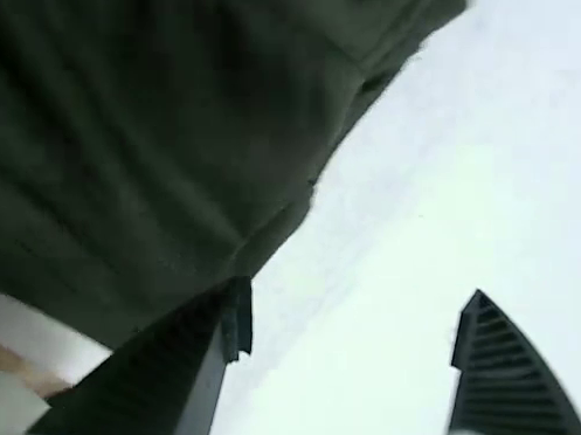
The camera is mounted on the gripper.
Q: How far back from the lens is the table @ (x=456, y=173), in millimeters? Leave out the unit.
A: 194
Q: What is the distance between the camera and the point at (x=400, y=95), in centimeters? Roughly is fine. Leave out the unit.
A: 18
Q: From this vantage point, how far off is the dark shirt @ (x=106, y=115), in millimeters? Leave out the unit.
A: 166
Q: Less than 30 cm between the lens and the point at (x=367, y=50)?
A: yep
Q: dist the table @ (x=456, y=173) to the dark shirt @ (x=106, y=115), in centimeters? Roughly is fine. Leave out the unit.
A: 12
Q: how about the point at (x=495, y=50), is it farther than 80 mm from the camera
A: yep
